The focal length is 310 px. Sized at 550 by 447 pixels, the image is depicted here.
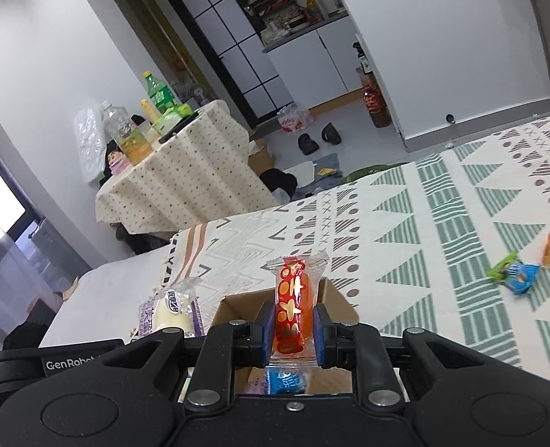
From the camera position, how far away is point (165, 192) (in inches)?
33.49

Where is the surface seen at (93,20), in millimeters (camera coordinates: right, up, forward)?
(-1049, 1150, 1224)

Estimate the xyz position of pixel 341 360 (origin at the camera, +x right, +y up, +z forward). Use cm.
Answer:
(2.1, -4.3, 8.9)

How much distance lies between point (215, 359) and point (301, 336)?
0.189 ft

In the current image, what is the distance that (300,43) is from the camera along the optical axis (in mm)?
2215

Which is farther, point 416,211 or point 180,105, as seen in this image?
point 180,105

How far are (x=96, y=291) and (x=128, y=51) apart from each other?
132.6 centimetres

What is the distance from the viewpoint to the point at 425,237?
1.317ft

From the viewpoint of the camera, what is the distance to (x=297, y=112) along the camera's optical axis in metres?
2.40

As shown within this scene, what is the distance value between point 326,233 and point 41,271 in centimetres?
257.7

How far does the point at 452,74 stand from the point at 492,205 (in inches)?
44.73

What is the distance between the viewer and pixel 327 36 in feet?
7.00

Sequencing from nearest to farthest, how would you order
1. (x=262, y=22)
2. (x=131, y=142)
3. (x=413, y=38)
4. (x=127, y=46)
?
(x=131, y=142) < (x=413, y=38) < (x=127, y=46) < (x=262, y=22)

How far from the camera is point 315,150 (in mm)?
2010

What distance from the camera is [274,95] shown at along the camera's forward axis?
3.05 metres

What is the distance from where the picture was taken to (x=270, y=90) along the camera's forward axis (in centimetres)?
302.5

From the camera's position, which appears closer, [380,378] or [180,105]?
[380,378]

